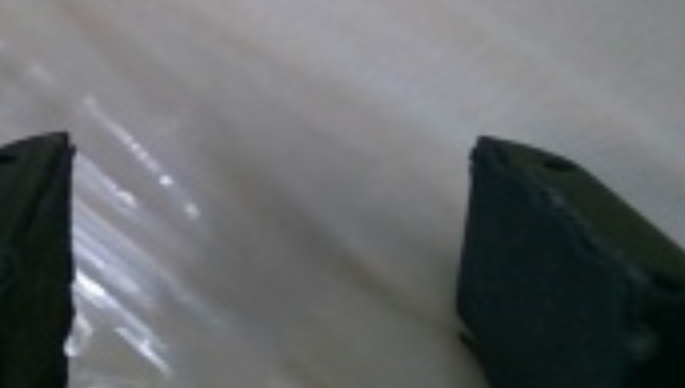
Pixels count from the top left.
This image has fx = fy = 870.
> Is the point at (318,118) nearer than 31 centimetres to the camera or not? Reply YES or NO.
YES
